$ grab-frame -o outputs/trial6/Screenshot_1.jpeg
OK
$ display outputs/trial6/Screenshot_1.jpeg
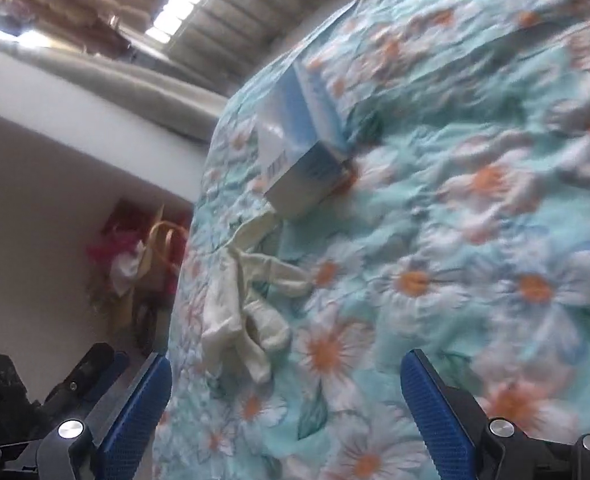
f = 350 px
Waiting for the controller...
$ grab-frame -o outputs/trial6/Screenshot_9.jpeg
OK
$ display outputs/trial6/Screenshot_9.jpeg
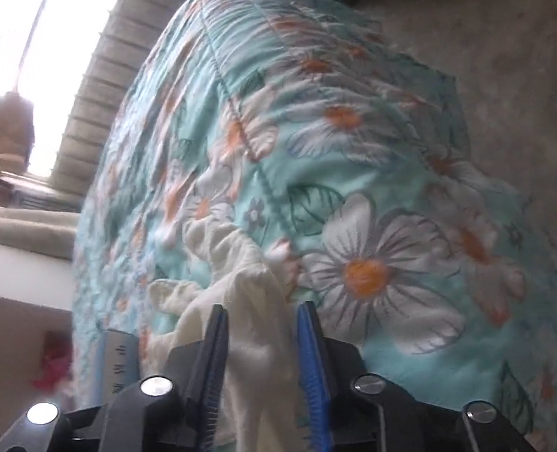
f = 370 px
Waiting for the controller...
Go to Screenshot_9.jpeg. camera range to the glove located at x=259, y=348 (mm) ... 133
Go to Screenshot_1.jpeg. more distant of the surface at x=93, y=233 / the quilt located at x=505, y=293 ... surface at x=93, y=233
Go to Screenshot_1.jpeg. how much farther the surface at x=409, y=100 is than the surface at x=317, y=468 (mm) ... 49
